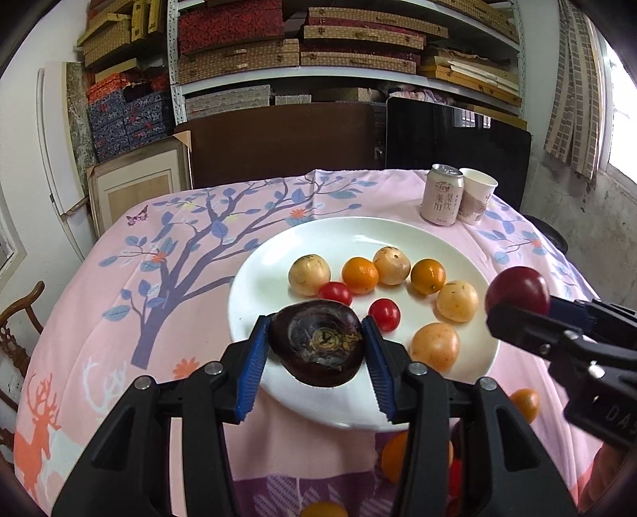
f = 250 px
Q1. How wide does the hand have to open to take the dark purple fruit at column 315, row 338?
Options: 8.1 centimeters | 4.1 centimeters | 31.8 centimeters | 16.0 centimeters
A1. 4.1 centimeters

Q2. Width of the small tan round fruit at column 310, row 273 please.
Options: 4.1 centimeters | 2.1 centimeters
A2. 4.1 centimeters

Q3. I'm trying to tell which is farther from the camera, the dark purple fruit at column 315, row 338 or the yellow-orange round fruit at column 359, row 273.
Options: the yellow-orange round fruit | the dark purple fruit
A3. the yellow-orange round fruit

